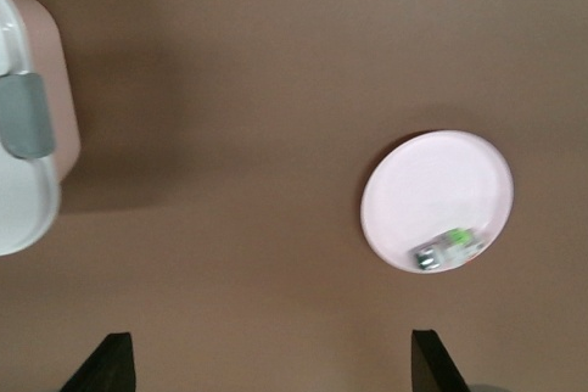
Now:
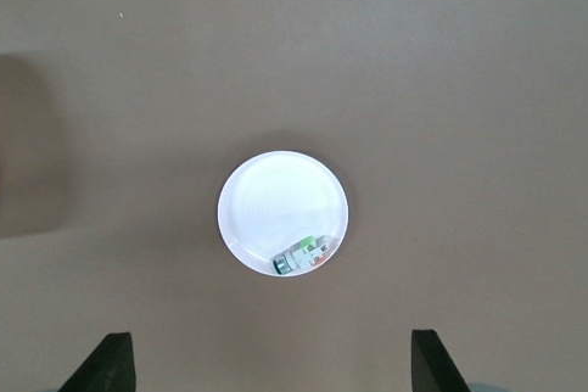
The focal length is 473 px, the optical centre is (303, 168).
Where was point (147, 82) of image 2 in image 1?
[297, 29]
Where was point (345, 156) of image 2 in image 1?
[514, 141]
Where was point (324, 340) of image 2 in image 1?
[446, 337]
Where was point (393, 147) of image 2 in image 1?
[569, 136]
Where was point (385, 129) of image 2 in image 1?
[565, 115]
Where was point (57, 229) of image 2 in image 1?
[156, 203]
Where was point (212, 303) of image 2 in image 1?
[332, 295]
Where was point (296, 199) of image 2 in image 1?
[450, 186]
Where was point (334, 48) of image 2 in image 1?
[531, 11]
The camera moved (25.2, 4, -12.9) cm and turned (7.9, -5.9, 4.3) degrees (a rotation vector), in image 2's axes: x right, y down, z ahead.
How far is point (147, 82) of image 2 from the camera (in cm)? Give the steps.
Same point in image 1: (297, 29)
Lens distortion: small
Corrected for the turn = (297, 29) rotated by (-7.9, 5.9, -4.3) degrees = (338, 96)
Shift in x = 338 - 147 = 191 px
Pixels from centre = 338 - 303 = 35 px
Depth = (focal length * move right - pixels from centre * move ahead) / shift = (473 * 25.2 - 35 * (-12.9)) / 191 = (11919.6 - (-451.5)) / 191 = 12371.1 / 191 = 64.8 cm
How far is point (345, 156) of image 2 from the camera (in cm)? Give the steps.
Same point in image 1: (514, 141)
Lens distortion: small
Corrected for the turn = (514, 141) rotated by (-7.9, 5.9, -4.3) degrees = (575, 188)
Shift in x = 575 - 345 = 230 px
Pixels from centre = 575 - 303 = 272 px
Depth = (focal length * move right - pixels from centre * move ahead) / shift = (473 * 25.2 - 272 * (-12.9)) / 230 = (11919.6 - (-3508.8)) / 230 = 15428.4 / 230 = 67.1 cm
